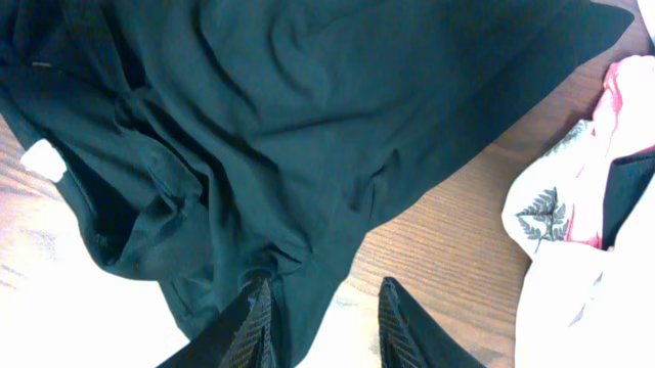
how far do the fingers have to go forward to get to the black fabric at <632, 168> 20.3 centimetres
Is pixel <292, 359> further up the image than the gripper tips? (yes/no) No
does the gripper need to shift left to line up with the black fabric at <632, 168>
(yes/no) No
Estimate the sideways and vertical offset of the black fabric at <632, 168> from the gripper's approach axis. Right 27.4 centimetres; down 3.9 centimetres
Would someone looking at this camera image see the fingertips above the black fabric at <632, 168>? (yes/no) No
